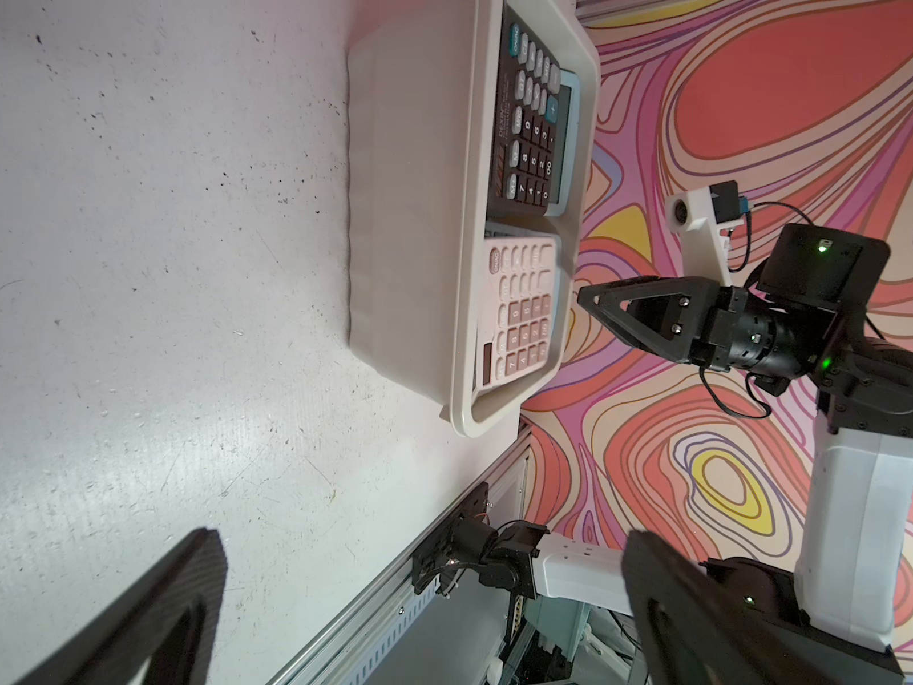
The distance from the fingertips to the calculator near [519, 260] is 26 centimeters.
